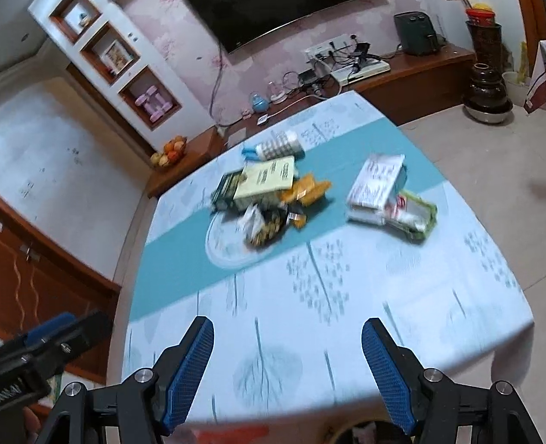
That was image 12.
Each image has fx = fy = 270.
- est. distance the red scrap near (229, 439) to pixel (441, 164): 1666 mm
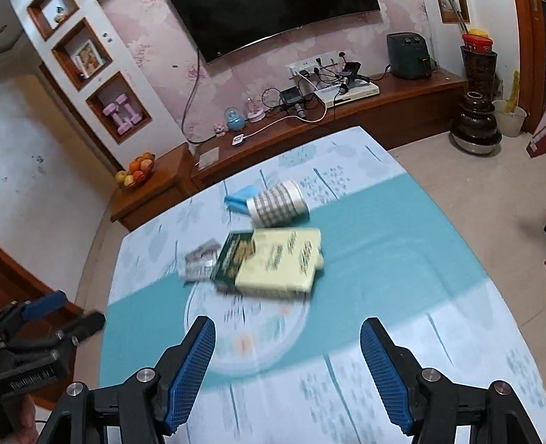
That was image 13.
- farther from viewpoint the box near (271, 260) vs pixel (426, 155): pixel (426, 155)
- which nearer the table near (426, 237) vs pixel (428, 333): pixel (428, 333)
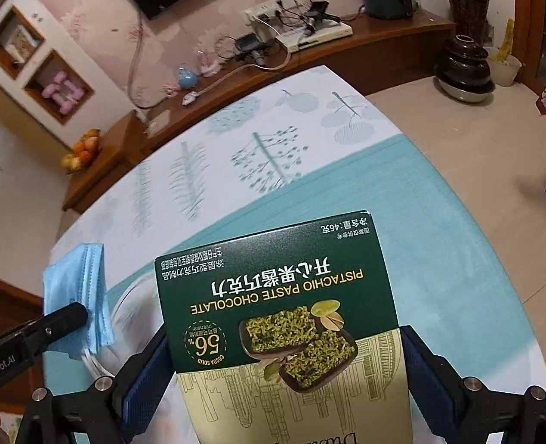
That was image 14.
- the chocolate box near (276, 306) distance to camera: 94 mm
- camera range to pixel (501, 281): 146 mm
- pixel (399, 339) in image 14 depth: 86 mm
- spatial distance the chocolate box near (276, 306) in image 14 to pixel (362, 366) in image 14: 40 mm
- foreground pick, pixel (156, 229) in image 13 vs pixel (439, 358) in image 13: pixel (439, 358) in image 13
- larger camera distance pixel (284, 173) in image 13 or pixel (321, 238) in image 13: pixel (284, 173) in image 13
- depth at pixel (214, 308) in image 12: 403 mm
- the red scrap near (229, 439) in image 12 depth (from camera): 782 mm
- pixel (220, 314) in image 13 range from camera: 369 mm
